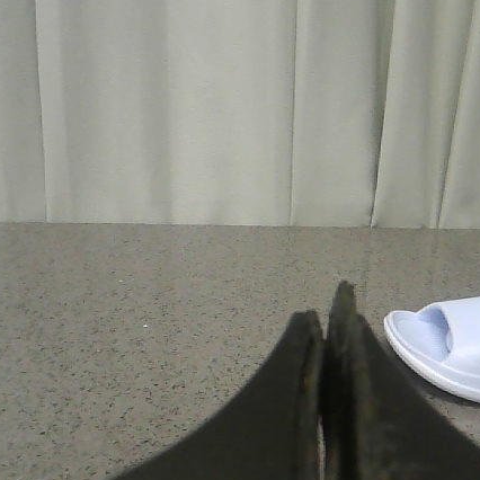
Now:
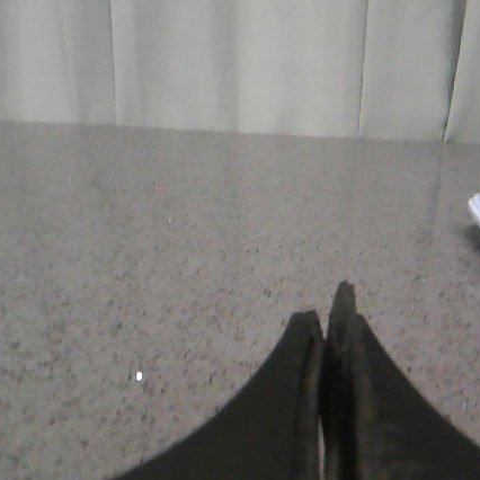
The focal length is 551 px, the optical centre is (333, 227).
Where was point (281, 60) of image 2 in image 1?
[212, 154]
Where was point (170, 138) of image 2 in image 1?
[102, 233]
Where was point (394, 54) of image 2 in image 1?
[321, 149]
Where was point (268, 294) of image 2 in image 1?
hidden
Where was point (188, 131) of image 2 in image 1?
[121, 222]
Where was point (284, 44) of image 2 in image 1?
[215, 140]
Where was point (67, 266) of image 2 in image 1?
out of view
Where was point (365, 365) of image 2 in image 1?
on the gripper
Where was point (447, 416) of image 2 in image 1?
out of view
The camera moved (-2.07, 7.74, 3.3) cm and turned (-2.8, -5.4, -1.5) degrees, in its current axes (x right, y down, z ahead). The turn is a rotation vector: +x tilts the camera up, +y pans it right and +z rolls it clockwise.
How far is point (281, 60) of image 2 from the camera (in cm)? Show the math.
Match in image 1: (212, 154)
Lens distortion: small
Corrected for the turn = (212, 154) rotated by (2.8, 5.4, 1.5) degrees = (267, 125)
Parallax in y = 125 - 60 = 65 px
Pixels from centre = 125 - 227 = -102 px
Depth = (focal length * move down - pixels from centre * move ahead) / parallax = (551 * 7.74 - (-102) * 3.3) / 65 = (4264.74 - (-336.6)) / 65 = 4601.34 / 65 = 70.8 cm
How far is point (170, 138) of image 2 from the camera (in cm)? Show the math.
Match in image 1: (102, 233)
Lens distortion: small
Corrected for the turn = (102, 233) rotated by (2.8, 5.4, 1.5) degrees = (161, 201)
Parallax in y = 201 - 138 = 63 px
Pixels from centre = 201 - 227 = -26 px
Depth = (focal length * move down - pixels from centre * move ahead) / parallax = (551 * 7.74 - (-26) * 3.3) / 63 = (4264.74 - (-85.8)) / 63 = 4350.54 / 63 = 69.1 cm
